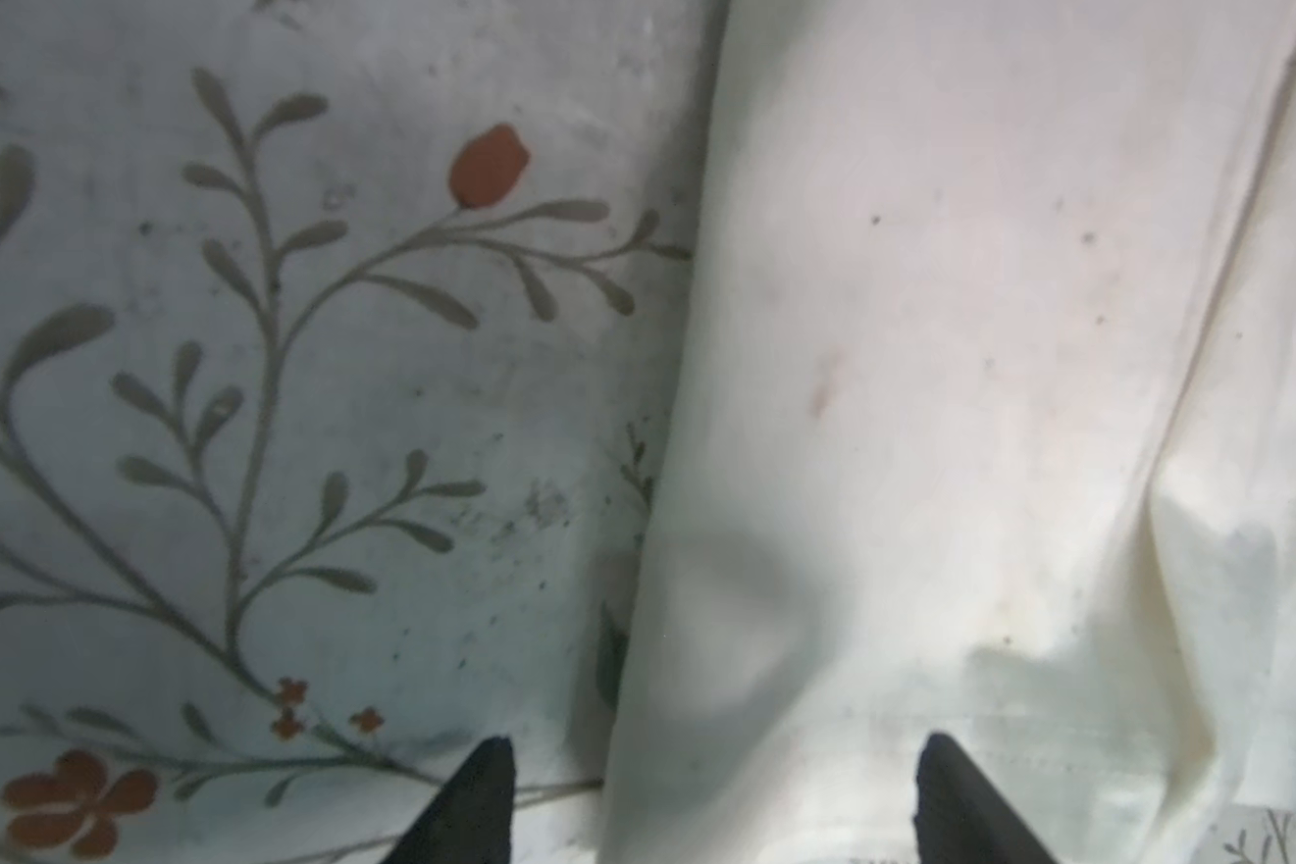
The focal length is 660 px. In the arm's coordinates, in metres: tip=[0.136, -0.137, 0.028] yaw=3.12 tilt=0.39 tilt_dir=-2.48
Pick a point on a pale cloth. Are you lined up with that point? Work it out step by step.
Pale cloth: at (948, 321)
Spot straight below the gripper: (696, 758)
Error right in the image: about 0.042 m
Error up in the image: about 0.059 m
Image right, in the arm's axes = (cos(yaw), sin(yaw)) = (cos(3.12), sin(3.12)) = (-1.000, 0.022)
Image up, in the arm's axes = (-sin(yaw), cos(yaw)) = (-0.022, -1.000)
Move = error right * image right + error up * image up = 0.042 * (-1.000, 0.022) + 0.059 * (-0.022, -1.000) = (-0.043, -0.058) m
New position = tip + move = (0.136, -0.137) + (-0.043, -0.058) = (0.093, -0.195) m
Length of the move = sqrt((-0.043)^2 + (-0.058)^2) = 0.072 m
Lined up (within 0.02 m)? 0.072 >= 0.02, so no
